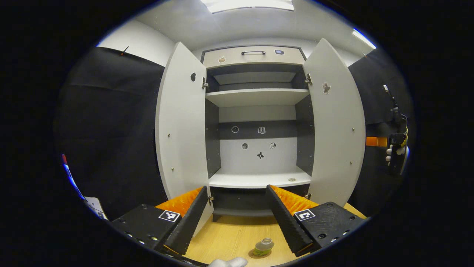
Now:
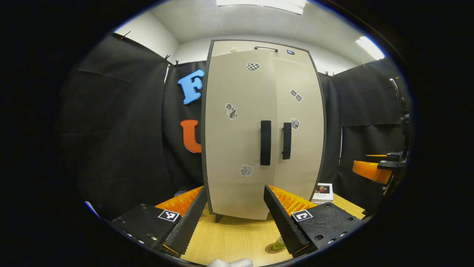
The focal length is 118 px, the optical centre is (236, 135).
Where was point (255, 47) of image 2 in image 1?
[242, 53]
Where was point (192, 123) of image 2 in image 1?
hidden
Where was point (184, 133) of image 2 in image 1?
hidden
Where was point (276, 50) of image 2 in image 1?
[263, 52]
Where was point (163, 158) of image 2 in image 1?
hidden
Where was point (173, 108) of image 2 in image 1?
hidden
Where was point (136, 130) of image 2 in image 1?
[148, 136]
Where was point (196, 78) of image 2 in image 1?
hidden
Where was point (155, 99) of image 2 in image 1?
hidden
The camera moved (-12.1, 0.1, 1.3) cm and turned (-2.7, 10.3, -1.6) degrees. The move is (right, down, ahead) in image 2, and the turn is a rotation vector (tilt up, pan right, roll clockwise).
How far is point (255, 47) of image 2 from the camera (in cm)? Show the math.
Same point in image 1: (242, 53)
Lens distortion: too large to triangulate
Estimated depth ≈ 39.5 cm
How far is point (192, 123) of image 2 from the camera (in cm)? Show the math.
Same point in image 1: hidden, so can't triangulate
Estimated depth ≈ 95.8 cm
